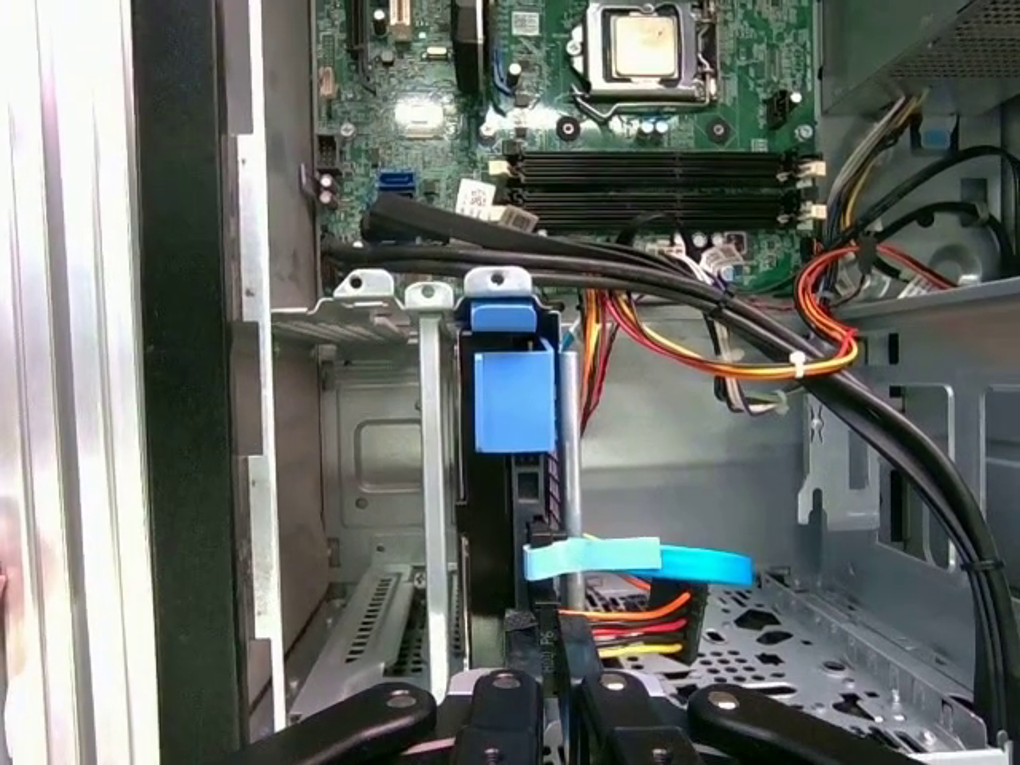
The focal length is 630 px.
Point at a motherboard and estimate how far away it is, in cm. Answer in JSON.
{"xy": [590, 118], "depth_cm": 30.4}
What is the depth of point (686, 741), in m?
0.090
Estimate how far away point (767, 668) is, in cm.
23.5
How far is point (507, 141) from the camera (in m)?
0.284
